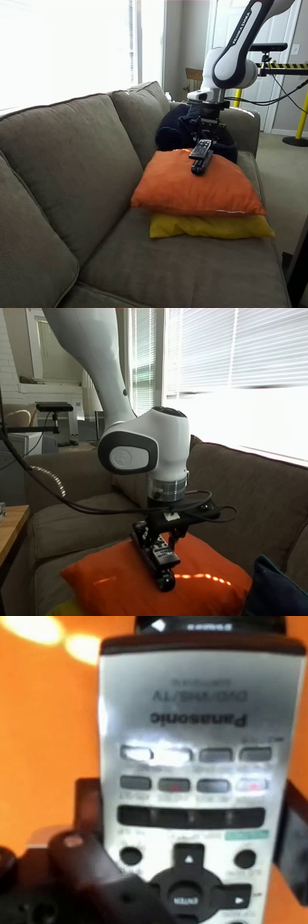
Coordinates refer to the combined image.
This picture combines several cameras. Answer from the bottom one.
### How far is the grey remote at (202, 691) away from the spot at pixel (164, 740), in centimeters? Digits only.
1.6

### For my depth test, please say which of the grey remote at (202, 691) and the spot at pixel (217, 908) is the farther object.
spot at pixel (217, 908)

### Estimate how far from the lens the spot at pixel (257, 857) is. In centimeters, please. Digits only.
15.7

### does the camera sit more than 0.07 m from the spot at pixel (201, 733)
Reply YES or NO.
YES.

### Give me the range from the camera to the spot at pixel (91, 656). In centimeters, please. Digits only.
18.9

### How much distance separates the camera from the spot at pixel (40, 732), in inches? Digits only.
7.9

